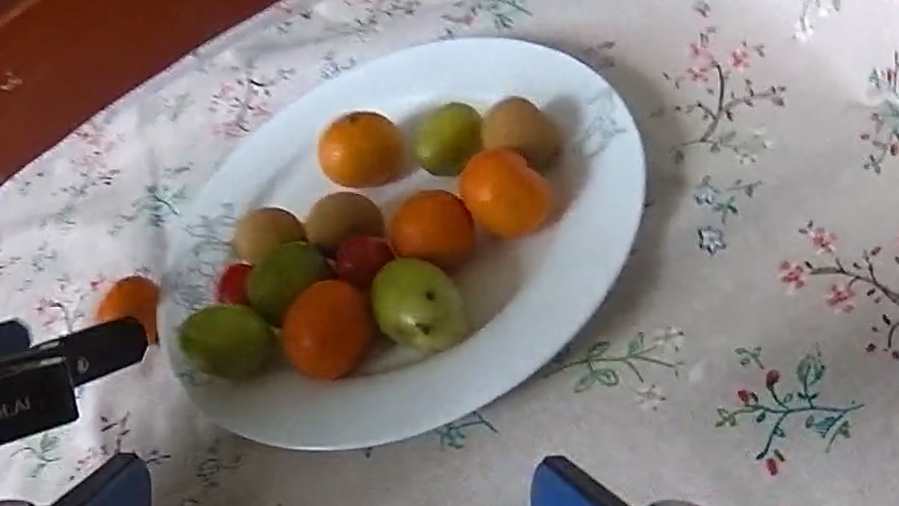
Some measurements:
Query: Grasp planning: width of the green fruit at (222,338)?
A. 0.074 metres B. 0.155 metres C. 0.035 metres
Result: C
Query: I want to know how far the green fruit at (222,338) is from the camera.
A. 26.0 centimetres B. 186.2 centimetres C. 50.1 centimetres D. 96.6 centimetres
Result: A
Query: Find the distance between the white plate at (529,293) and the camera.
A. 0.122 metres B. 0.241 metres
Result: B
